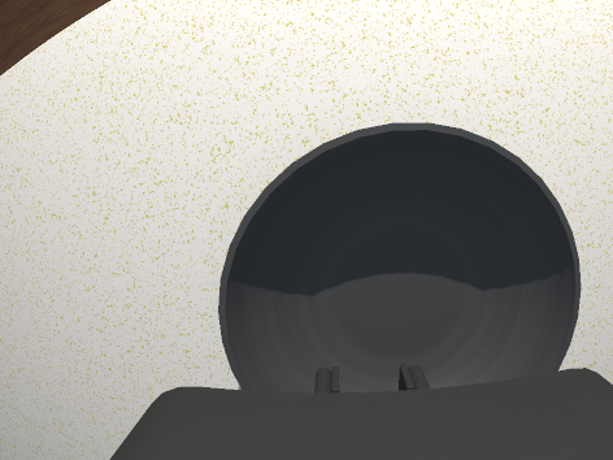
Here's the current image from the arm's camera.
Distance of the bowl at (400, 267) from the lens? Answer: 0.188 m.
What distance separates the spot at (508, 81) from the bowl at (400, 267)? Answer: 0.112 m.
Depth of the spot at (87, 438) from the viewer? Answer: 0.228 m.
Say which is more distant from the camera: the spot at (27, 224) or the spot at (508, 81). Answer: The spot at (27, 224).
